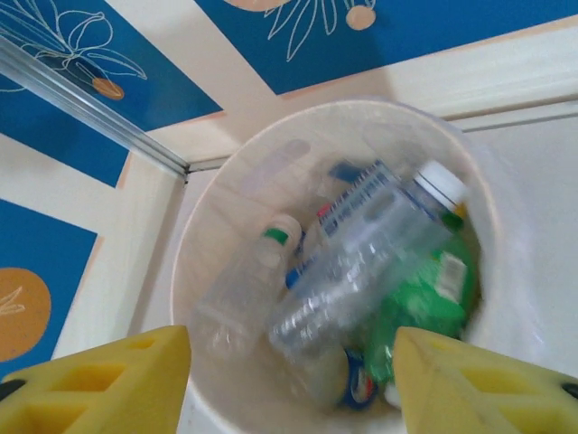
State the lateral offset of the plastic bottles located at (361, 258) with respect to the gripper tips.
Roughly 2.1 in right.
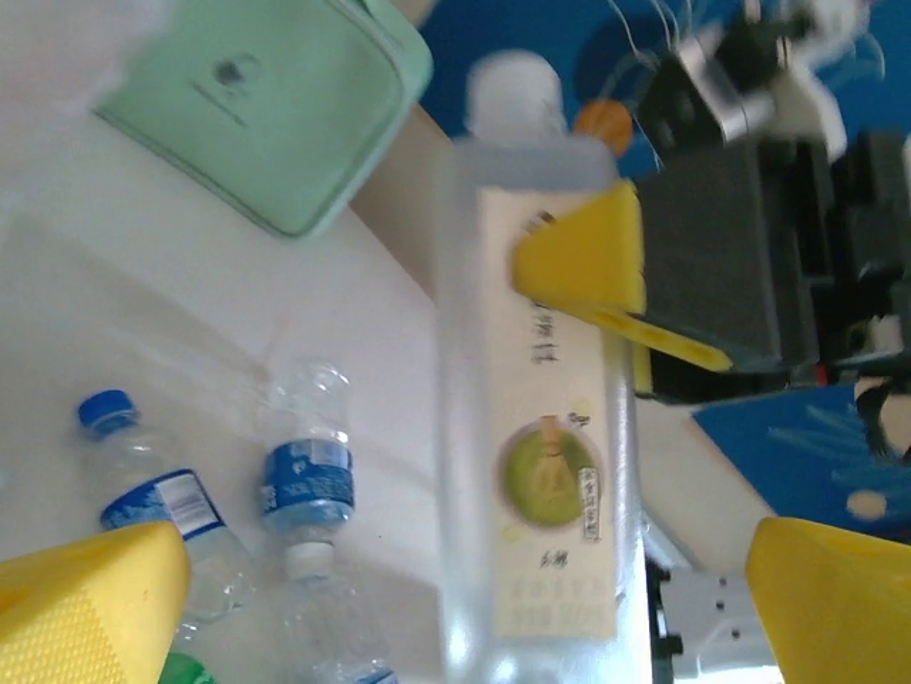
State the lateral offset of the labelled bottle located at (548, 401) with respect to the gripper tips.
Roughly 0.9 in right.
